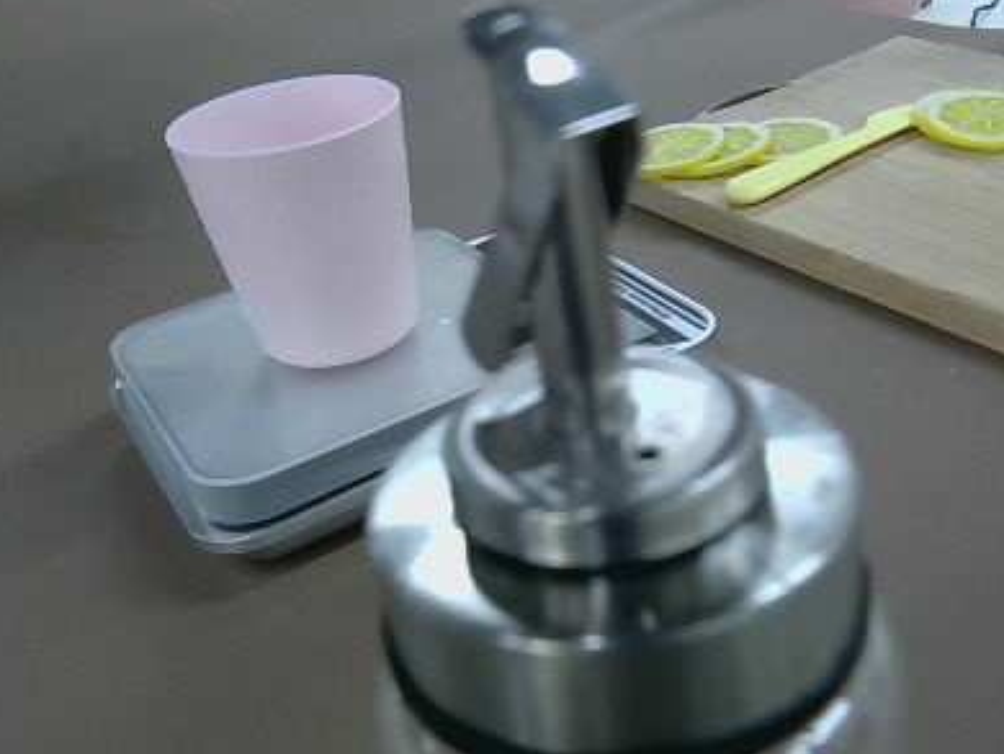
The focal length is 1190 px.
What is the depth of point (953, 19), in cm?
114.1
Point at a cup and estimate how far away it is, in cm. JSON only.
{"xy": [294, 165], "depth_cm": 36.0}
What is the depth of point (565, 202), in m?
0.12
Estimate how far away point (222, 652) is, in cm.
35.6
